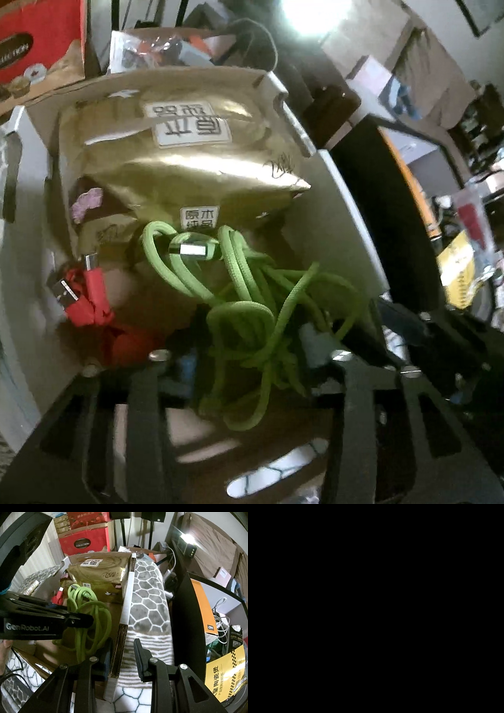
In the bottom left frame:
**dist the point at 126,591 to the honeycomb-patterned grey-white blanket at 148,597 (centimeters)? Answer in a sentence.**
Taking depth into account, the point at 126,591 and the honeycomb-patterned grey-white blanket at 148,597 are 9.1 centimeters apart.

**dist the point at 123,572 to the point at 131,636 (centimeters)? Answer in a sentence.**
Taking depth into account, the point at 123,572 and the point at 131,636 are 10.8 centimeters apart.

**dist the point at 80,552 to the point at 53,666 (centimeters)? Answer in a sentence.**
Taking depth into account, the point at 80,552 and the point at 53,666 are 67.5 centimeters apart.

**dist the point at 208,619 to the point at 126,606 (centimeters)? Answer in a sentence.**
Taking depth into account, the point at 208,619 and the point at 126,606 are 13.3 centimeters apart.

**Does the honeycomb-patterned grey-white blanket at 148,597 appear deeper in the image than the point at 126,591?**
yep

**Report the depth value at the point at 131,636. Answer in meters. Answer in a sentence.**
Along the camera's viewing axis, the point at 131,636 is 0.159 meters out.

